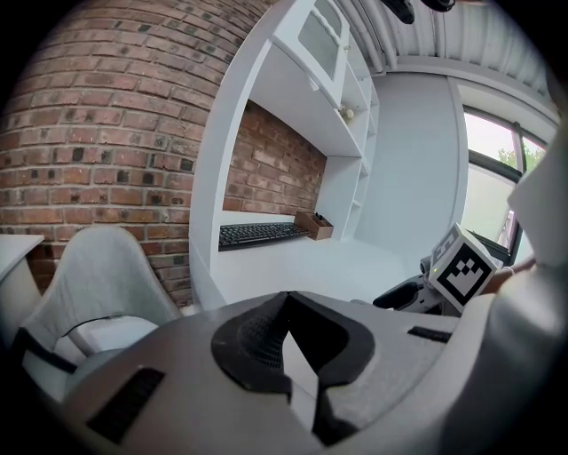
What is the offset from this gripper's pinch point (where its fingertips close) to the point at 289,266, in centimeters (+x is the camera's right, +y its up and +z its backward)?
(0.4, -5.3, -24.1)

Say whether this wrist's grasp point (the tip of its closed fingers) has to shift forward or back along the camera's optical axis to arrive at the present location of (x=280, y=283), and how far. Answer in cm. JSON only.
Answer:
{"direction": "forward", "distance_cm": 15.8}

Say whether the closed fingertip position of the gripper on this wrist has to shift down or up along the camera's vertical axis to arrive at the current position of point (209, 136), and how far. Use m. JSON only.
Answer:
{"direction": "up", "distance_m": 0.269}

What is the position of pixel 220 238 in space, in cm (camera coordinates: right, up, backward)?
(-18.5, -3.4, -36.0)

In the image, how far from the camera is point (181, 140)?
1.092 ft

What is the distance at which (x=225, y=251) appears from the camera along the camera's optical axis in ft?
1.11

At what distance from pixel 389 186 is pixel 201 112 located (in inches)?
46.17

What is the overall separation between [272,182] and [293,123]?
0.975ft

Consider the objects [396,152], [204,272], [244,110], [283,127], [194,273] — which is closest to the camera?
[204,272]

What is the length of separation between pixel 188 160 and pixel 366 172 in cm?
103.3

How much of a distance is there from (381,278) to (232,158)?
0.71m

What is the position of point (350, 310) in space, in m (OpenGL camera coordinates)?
(0.037, -0.048, -0.065)

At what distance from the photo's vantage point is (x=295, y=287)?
264mm

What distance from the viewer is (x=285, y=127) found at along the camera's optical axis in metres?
0.60

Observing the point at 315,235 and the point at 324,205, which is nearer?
the point at 315,235

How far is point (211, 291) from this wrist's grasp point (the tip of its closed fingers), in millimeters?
216

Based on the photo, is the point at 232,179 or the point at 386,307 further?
the point at 232,179

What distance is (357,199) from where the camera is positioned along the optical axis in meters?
0.93

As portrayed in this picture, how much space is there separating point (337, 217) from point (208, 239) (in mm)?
716

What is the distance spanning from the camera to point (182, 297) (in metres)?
0.48

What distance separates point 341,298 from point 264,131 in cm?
68.4

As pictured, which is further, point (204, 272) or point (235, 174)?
point (235, 174)

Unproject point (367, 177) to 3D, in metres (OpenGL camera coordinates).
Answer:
(0.612, 0.367, -0.871)

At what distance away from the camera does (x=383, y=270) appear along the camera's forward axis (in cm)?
45.6

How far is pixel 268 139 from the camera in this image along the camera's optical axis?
0.56 meters

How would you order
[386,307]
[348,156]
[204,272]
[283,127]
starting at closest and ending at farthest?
[386,307] < [204,272] < [283,127] < [348,156]

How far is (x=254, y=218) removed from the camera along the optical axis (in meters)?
0.56
